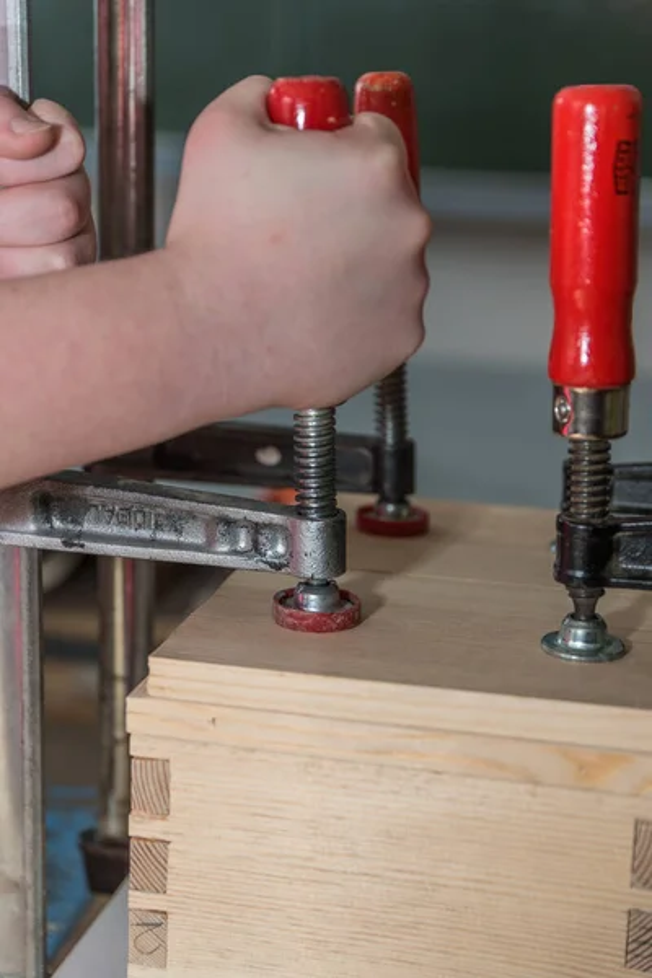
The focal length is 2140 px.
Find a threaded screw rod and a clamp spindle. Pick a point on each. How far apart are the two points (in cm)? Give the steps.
Threaded screw rod: at (315, 463), depth ≈ 78.9 cm
Clamp spindle: at (592, 320), depth ≈ 75.3 cm
Offset across the image ≈ 11.0 cm
Depth offset = 78.9 - 75.3 = 3.6 cm
Total distance = √(offset across the image² + depth offset²) = √(11.0² + 3.6²) = 11.6 cm
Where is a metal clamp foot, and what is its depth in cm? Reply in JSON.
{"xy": [584, 641], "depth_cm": 79.6}
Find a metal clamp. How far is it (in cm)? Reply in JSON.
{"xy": [261, 458], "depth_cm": 102.1}
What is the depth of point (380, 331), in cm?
72.2
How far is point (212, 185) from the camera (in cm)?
70.0
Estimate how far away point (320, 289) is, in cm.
70.3
